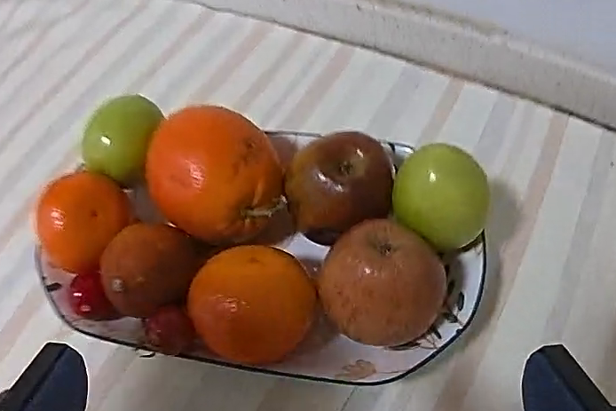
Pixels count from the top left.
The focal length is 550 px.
Would the small red fruit at (86, 290) have to move leftward in the image to sit directly above or below the big orange at (254, 298)? No.
Which side of the image centre is crowded by the small red fruit at (86, 290), left or right? Left.
